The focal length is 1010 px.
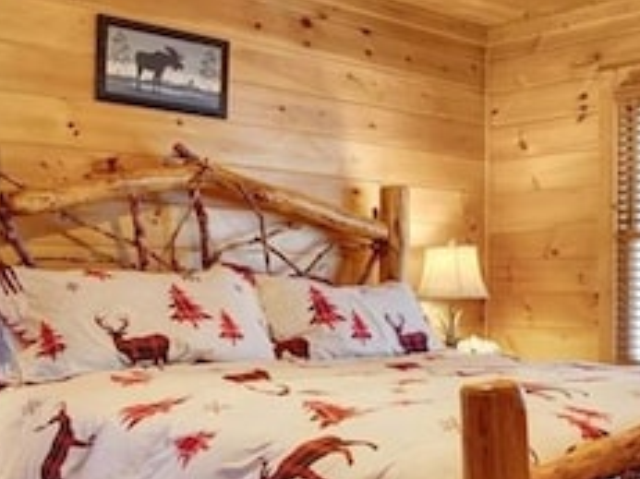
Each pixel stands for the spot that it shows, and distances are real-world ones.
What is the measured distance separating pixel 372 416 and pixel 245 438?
0.88 feet

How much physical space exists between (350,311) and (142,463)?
1.58m

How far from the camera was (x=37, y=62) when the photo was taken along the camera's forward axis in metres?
3.71

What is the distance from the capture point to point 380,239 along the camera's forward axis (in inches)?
177

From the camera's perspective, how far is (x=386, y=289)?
162 inches

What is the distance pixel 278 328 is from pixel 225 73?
112 centimetres

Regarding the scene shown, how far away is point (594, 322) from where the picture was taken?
4596 mm

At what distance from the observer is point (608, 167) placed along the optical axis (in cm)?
458

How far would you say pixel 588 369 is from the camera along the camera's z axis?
3.01 metres

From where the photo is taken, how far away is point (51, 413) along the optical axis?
2826mm

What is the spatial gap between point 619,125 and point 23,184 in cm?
257

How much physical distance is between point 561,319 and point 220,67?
1.97 metres

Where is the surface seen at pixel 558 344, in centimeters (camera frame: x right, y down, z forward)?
(115, 51, 477)

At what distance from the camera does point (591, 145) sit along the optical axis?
184 inches

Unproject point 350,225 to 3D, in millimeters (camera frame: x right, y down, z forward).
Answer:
(141, -56, 4370)

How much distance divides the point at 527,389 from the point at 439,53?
286 centimetres

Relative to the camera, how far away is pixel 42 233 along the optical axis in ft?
12.0

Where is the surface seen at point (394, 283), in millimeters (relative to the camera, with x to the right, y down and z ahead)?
(327, 192, 4301)
